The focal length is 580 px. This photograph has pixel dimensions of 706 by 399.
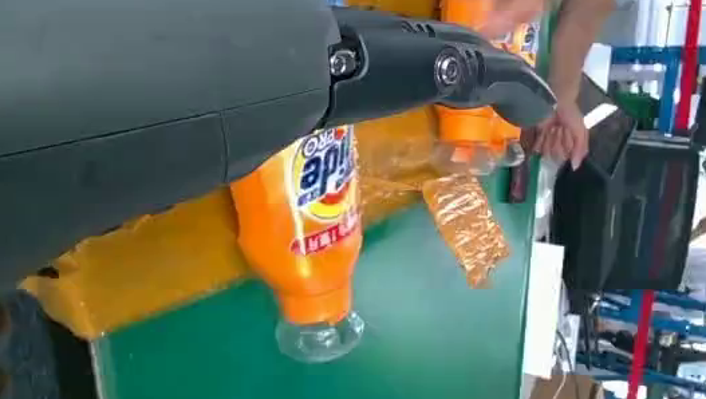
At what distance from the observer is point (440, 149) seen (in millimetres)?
618

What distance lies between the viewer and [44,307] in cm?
31.5

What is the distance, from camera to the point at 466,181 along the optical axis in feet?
2.103

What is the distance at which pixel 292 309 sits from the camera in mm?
389

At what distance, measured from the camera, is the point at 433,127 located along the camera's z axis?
621 millimetres

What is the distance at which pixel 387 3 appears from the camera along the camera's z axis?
54.6 centimetres

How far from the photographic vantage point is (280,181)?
13.57 inches

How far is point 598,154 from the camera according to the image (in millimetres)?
1015

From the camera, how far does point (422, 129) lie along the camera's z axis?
605 mm
